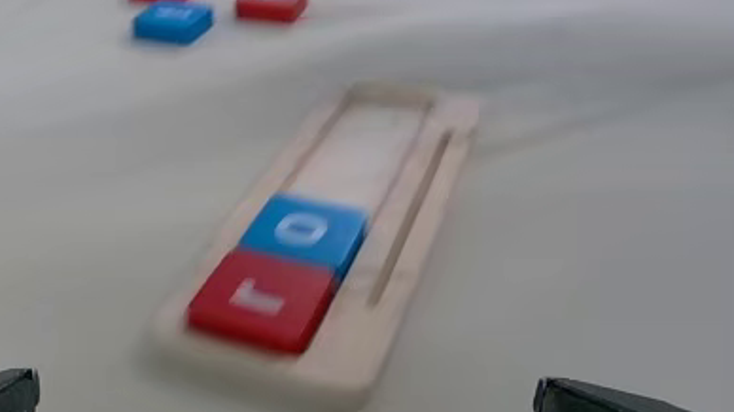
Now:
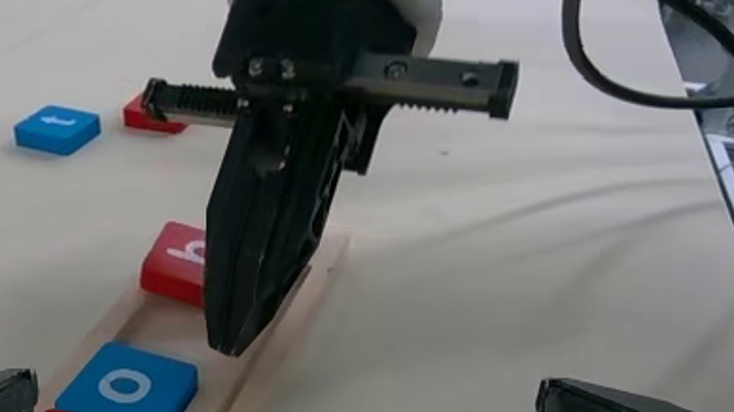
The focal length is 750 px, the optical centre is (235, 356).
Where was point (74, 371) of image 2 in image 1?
[246, 221]
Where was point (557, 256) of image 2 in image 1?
[686, 123]
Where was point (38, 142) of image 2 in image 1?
[157, 32]
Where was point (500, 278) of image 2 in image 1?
[633, 143]
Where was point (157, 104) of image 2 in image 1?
moved
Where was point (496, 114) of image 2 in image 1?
moved
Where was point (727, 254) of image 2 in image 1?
out of view
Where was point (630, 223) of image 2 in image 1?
out of view
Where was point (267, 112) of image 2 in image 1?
moved
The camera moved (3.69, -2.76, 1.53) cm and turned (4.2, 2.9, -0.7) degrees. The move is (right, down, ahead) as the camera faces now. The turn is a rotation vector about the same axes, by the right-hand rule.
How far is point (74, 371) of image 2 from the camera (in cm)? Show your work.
Match in image 1: (246, 221)
Lens distortion: small
Corrected for the turn = (246, 221) rotated by (-4.2, -2.9, 0.7) degrees = (209, 277)
Shift in x = 209 − 74 = 135 px
Pixels from centre = 209 − 235 = -26 px
Depth = (focal length × move right − pixels from centre × move ahead) ÷ shift = (750 × 3.69 − (-26) × 1.53) ÷ 135 = (2767.5 − (-39.78)) ÷ 135 = 2807.28 ÷ 135 = 20.8 cm
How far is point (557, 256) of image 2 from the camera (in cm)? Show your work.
Match in image 1: (686, 123)
Lens distortion: too large to triangulate
Depth by eye ≈ 27.4 cm
